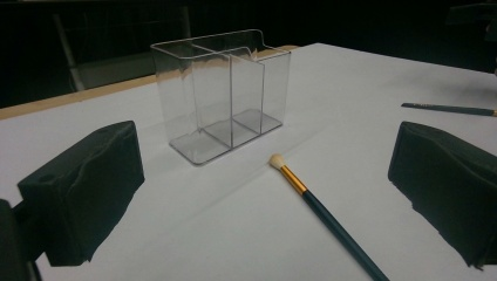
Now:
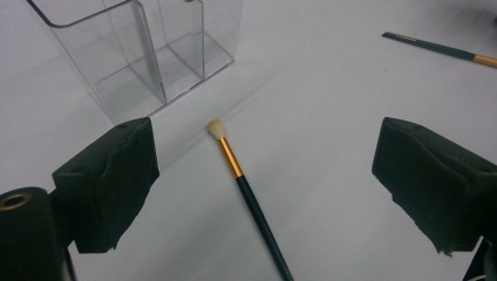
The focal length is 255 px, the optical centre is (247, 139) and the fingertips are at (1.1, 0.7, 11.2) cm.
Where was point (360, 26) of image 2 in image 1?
[380, 102]
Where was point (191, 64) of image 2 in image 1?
[250, 126]
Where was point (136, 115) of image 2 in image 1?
[207, 156]
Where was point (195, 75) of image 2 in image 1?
[253, 132]
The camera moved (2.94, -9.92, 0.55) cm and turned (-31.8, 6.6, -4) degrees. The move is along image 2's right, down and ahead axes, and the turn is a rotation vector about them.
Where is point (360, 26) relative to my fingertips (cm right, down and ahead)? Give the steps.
Same point in image 1: (380, 102)
Lens distortion: small
Without the rotation = (380, 102) rotated by (31.8, -6.6, 4) degrees = (382, -55)
Parallax in y = -55 - 26 = -81 px
Pixels from centre = -55 - 139 = -194 px
Depth = (focal length * move down - pixels from centre * move ahead) / parallax = (255 * (-9.92) - (-194) * 0.55) / (-81) = (-2529.6 - (-106.7)) / (-81) = -2422.9 / (-81) = 29.9 cm
Right of the camera ≈ 13.4 cm
Down from the camera ≈ -13.5 cm
Offset = (right, down, depth) - fingertips = (13.4, -13.5, 29.9) - (1.1, 0.7, 11.2) = (12.3, -14.2, 18.7) cm
Between the fingers? no
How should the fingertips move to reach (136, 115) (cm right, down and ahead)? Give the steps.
Same point in image 1: (207, 156)
Lens distortion: small
Without the rotation = (207, 156) rotated by (31.8, -6.6, 4) degrees = (172, -3)
Parallax in y = -3 - 115 = -118 px
Pixels from centre = -3 - 139 = -142 px
Depth = (focal length * move down - pixels from centre * move ahead) / parallax = (255 * (-9.92) - (-142) * 0.55) / (-118) = (-2529.6 - (-78.1)) / (-118) = -2451.5 / (-118) = 20.8 cm
Right of the camera = (x - centre x) * depth / focal length = (136 - 247) * 20.8 / 255 = -9.1 cm
Down from the camera = (y - centre y) * depth / focal length = (115 - 139) * 20.8 / 255 = -2.0 cm
Offset = (right, down, depth) - fingertips = (-9.1, -2.0, 20.8) - (1.1, 0.7, 11.2) = (-10.2, -2.7, 9.6) cm
Between the fingers? no
